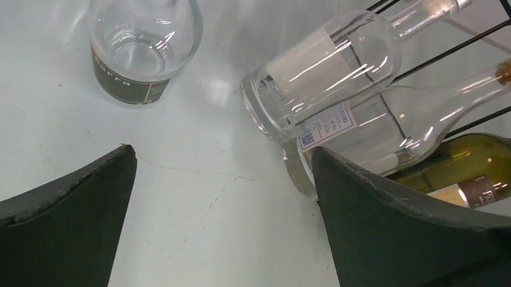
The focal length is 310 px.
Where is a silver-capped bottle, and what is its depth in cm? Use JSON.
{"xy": [144, 20], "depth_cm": 22.1}
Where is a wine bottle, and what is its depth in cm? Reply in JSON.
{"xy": [345, 61], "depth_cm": 30.9}
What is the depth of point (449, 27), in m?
0.629
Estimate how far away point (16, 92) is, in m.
0.322
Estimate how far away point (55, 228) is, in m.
0.081
